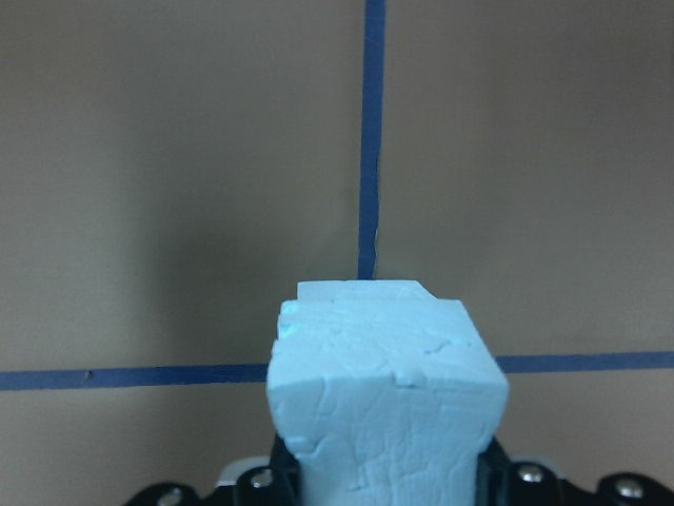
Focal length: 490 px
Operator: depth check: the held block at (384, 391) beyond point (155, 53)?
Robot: no
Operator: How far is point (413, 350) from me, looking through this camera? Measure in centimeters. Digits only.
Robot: 13.6
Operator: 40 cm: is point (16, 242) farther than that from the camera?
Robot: no
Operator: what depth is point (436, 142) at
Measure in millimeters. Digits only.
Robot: 242
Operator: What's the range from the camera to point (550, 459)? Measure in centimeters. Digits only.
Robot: 27.5
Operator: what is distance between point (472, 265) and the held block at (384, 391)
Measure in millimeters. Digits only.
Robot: 143
